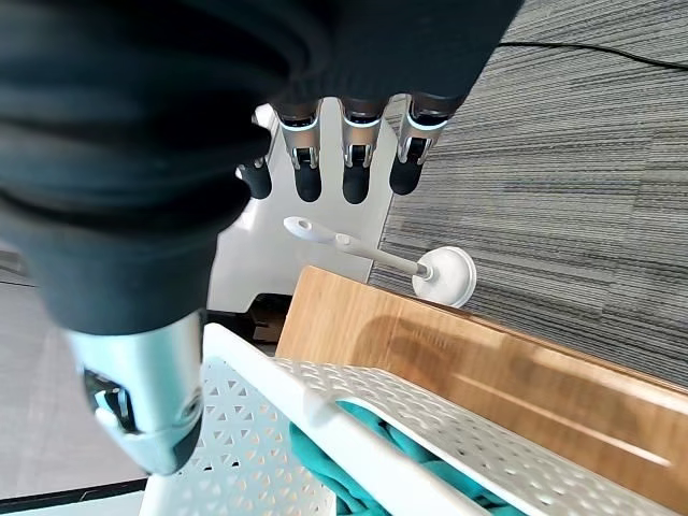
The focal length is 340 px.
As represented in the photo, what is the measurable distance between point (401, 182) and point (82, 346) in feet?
0.487

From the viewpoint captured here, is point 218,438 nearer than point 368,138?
No

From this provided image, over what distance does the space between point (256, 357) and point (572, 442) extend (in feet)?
0.478

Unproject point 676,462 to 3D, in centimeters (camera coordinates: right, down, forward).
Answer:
(13.2, 7.1, 12.5)

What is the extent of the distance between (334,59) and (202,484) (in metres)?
0.233

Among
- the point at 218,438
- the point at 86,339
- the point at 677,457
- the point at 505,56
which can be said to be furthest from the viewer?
the point at 505,56

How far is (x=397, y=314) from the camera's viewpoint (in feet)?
0.877

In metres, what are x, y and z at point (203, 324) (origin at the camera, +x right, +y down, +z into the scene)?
(-0.030, 0.012, 0.081)

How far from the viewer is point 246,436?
0.710 ft

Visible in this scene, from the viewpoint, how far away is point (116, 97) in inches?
1.67

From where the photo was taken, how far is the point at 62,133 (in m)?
0.044

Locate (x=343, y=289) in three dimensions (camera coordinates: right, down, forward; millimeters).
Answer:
(15, 14, 317)

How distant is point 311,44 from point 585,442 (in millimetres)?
185

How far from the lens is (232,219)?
6.4 cm

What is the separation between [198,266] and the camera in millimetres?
66

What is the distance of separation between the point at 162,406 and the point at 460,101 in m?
0.122

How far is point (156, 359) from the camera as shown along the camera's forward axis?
2.77 inches

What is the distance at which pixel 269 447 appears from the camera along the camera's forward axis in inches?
8.86

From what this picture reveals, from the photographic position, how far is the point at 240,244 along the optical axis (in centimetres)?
57.6

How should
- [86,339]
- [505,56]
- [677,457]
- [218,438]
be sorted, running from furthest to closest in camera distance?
[505,56]
[218,438]
[677,457]
[86,339]

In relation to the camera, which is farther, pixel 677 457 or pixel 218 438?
pixel 218 438

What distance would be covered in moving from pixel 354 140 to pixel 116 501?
1.189 ft

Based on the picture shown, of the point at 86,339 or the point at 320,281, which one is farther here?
the point at 320,281
